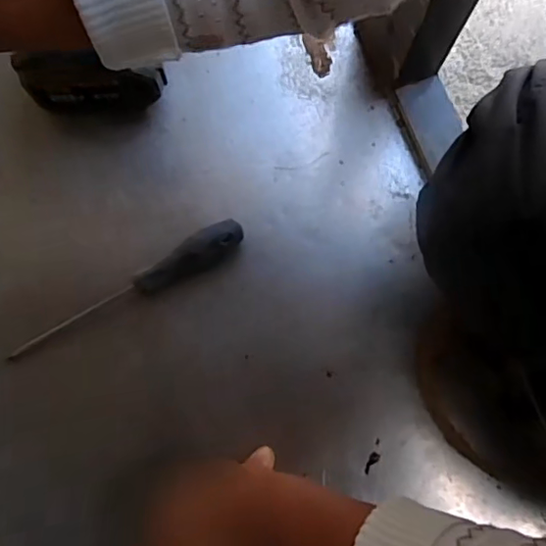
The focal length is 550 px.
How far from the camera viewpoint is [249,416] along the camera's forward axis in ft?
1.482

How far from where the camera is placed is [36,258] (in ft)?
1.544

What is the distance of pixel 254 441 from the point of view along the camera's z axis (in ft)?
1.461

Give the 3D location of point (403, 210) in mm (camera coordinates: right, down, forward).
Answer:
(115, -56, 485)

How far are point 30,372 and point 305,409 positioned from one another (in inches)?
8.84

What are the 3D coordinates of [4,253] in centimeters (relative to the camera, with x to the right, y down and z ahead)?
(-23.3, -1.7, 46.9)

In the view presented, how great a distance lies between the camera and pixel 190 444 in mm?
441

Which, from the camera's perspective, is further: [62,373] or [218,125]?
[218,125]

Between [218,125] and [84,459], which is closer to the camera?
[84,459]

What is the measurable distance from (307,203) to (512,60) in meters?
0.404

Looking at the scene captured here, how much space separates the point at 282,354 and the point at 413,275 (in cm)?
13.1

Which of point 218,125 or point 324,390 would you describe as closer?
point 324,390

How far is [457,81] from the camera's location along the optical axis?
69.1 cm

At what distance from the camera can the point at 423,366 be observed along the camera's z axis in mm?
459

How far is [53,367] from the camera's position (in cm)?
44.6

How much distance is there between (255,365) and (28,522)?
7.96 inches

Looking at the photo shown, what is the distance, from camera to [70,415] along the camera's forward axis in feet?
1.443

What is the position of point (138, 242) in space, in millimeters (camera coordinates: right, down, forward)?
(-118, -27, 476)

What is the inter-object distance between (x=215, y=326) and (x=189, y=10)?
0.280 metres

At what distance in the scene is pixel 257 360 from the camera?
1.522 feet

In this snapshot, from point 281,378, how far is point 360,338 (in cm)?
7.4
